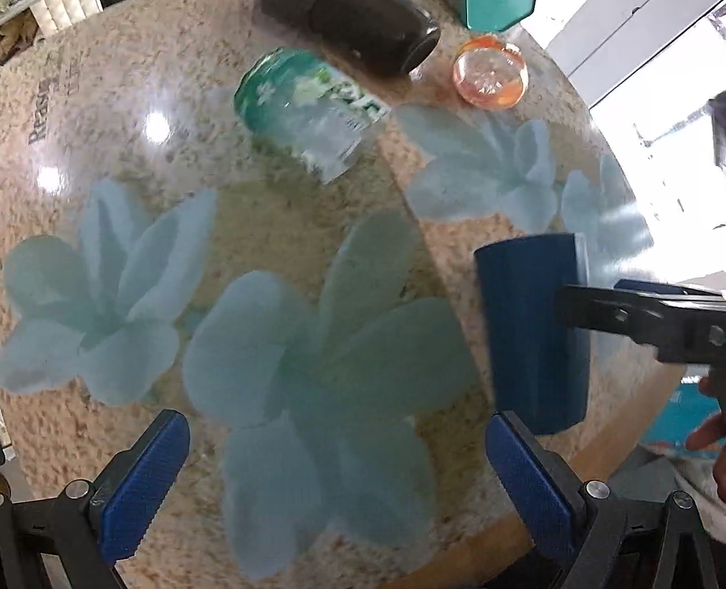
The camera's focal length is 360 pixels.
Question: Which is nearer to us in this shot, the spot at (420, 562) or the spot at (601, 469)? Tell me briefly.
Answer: The spot at (420, 562), by the look of it.

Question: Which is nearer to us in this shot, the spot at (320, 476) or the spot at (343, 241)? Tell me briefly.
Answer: The spot at (320, 476), by the look of it.

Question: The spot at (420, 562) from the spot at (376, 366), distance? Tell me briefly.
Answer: Best guess: 14.6 cm.

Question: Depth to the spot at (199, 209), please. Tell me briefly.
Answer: Around 20.2 cm.

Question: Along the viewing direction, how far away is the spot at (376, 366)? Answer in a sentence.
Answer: The camera is 21.1 cm from the spot at (376, 366).

